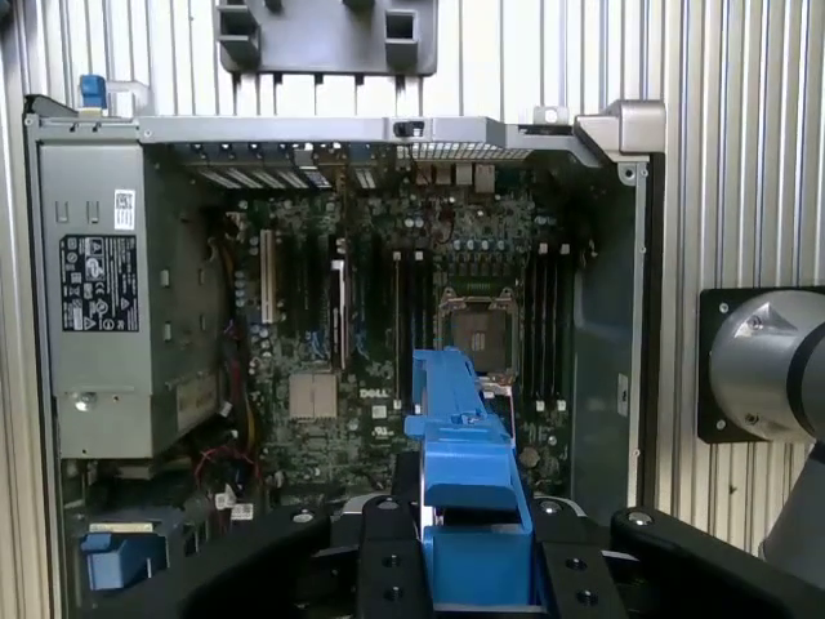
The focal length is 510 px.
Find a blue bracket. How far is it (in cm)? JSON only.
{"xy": [480, 564], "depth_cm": 10.3}
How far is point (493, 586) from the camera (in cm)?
10.3
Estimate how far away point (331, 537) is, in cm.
11.0
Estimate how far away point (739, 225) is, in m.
0.52
